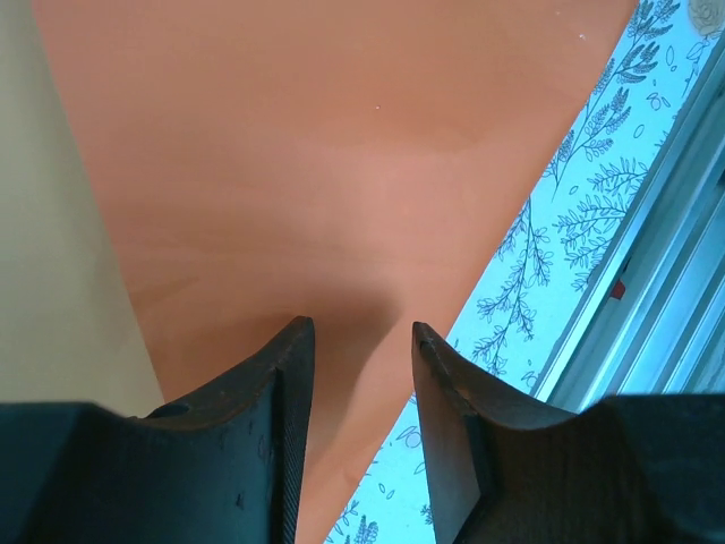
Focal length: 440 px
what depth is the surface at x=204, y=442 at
Roughly 51 millimetres.

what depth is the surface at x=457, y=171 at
Roughly 180 millimetres.

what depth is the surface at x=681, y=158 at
Roughly 224 millimetres.

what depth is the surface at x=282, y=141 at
Roughly 155 millimetres.

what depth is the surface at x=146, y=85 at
Roughly 140 millimetres.

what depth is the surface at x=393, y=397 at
Roughly 186 millimetres.

